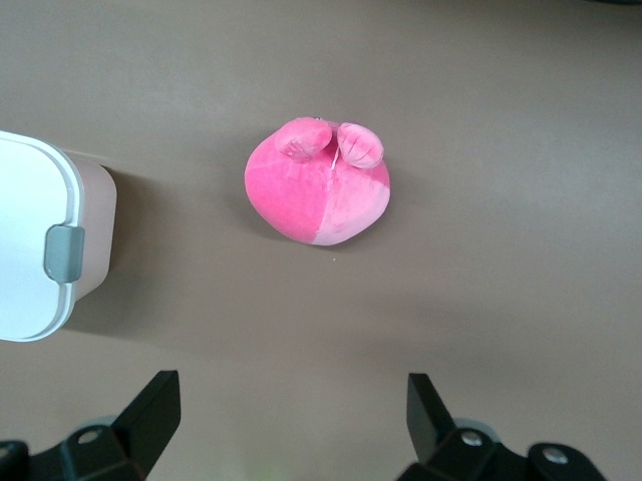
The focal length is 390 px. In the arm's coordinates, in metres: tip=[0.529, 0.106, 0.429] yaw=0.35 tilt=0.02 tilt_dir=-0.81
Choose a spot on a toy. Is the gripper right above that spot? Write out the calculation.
Toy: pixel (317, 179)
Where the gripper would land: (311, 243)
Offset right in the image ~ 0.010 m
Offset up in the image ~ 0.092 m
Image right, in the arm's axes = (cos(yaw), sin(yaw)) = (cos(0.35), sin(0.35)) = (0.939, 0.343)
Image up, in the arm's axes = (-sin(yaw), cos(yaw)) = (-0.343, 0.939)
Move = offset right * image right + offset up * image up = 0.010 * (0.939, 0.343) + 0.092 * (-0.343, 0.939) = (-0.022, 0.090) m
Target = tip + move = (0.529, 0.106) + (-0.022, 0.090) = (0.507, 0.196) m
Length of the move = sqrt((-0.022)**2 + 0.090**2) = 0.093 m
Lined up (within 0.02 m)? 0.093 >= 0.02, so no
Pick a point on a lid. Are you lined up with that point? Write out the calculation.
Lid: pixel (41, 187)
Where the gripper would land: (311, 243)
Offset right in the image ~ -0.292 m
Offset up in the image ~ 0.086 m
Image right, in the arm's axes = (cos(yaw), sin(yaw)) = (cos(0.35), sin(0.35)) = (0.939, 0.343)
Image up, in the arm's axes = (-sin(yaw), cos(yaw)) = (-0.343, 0.939)
Move = offset right * image right + offset up * image up = -0.292 * (0.939, 0.343) + 0.086 * (-0.343, 0.939) = (-0.304, -0.019) m
Target = tip + move = (0.529, 0.106) + (-0.304, -0.019) = (0.225, 0.087) m
Length of the move = sqrt((-0.304)**2 + (-0.019)**2) = 0.305 m
Lined up (within 0.02 m)? 0.305 >= 0.02, so no
